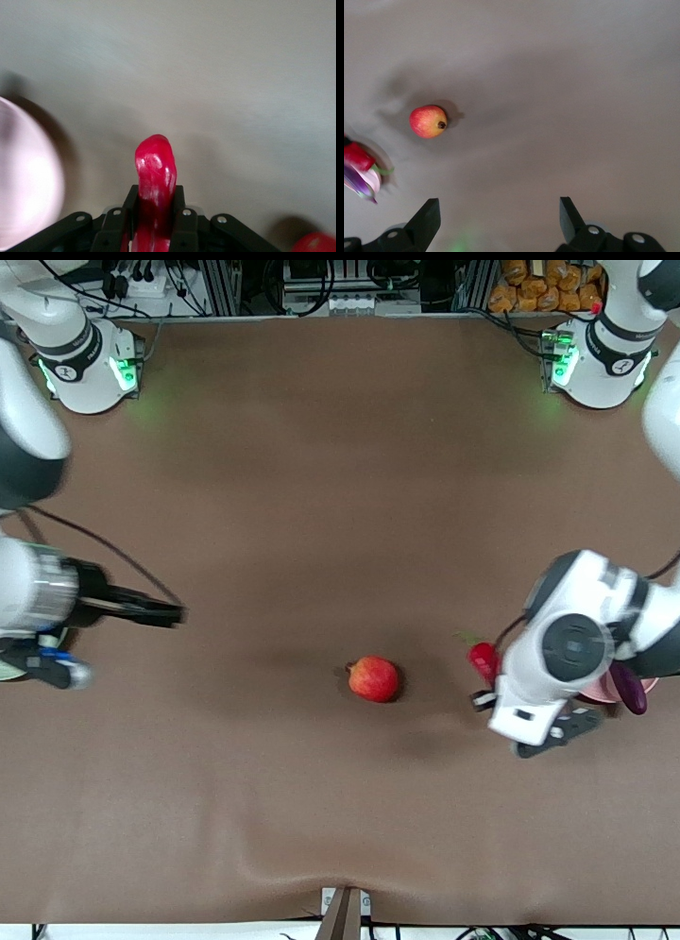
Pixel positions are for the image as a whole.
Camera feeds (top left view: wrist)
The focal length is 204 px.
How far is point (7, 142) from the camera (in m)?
0.242
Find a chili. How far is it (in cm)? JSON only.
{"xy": [155, 197], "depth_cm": 13.1}
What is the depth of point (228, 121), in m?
0.224
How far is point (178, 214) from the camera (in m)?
0.116
